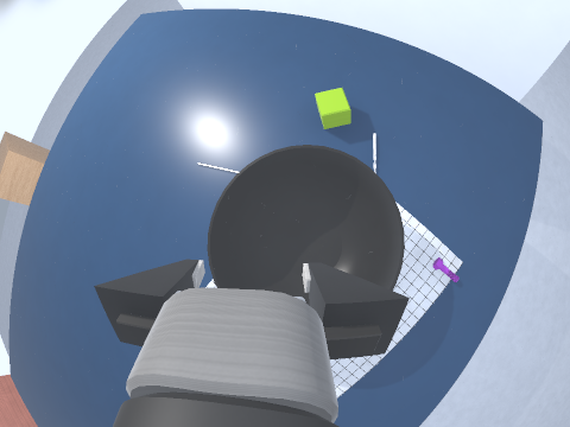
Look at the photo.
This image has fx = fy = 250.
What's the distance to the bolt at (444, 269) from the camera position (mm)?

about 248 mm

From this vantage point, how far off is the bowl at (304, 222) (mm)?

about 301 mm

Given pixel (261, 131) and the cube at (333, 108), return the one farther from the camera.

pixel (261, 131)

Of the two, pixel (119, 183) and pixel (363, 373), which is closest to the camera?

pixel (363, 373)

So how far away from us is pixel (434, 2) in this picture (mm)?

about 302 mm

